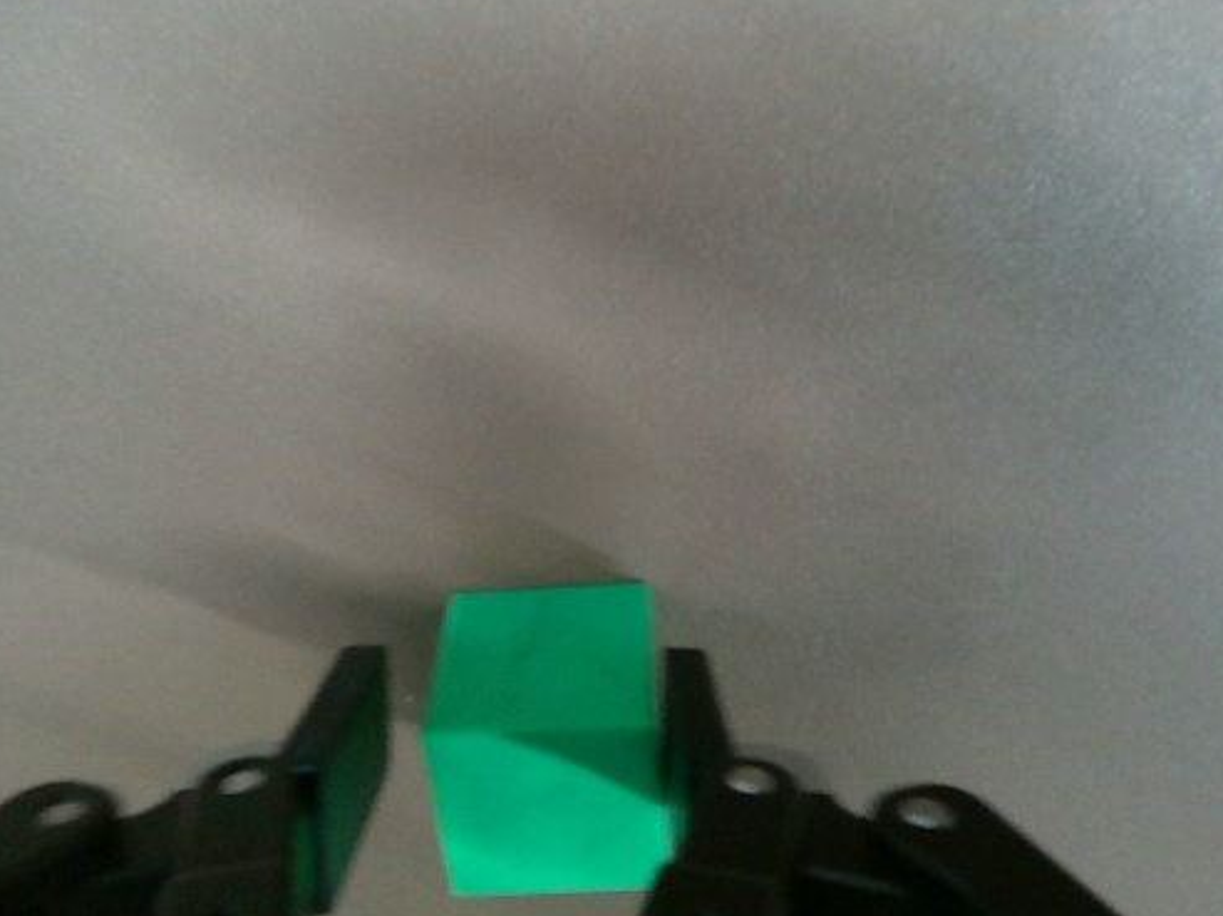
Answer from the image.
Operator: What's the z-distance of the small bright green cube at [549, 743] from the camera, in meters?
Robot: Its depth is about 0.127m.
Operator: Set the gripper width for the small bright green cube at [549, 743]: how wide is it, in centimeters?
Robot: 3.2cm or so.
